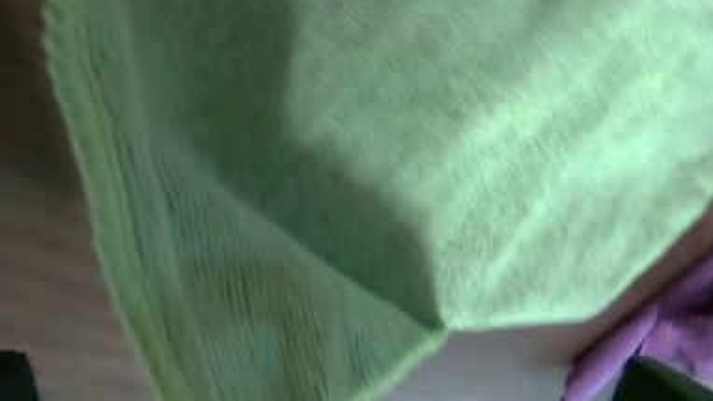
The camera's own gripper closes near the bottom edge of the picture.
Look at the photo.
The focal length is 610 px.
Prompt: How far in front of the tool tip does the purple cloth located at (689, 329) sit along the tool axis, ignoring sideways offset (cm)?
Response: 24.7 centimetres

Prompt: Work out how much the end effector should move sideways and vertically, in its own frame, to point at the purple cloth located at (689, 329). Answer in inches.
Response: Right by 9.9 inches, then down by 8.0 inches

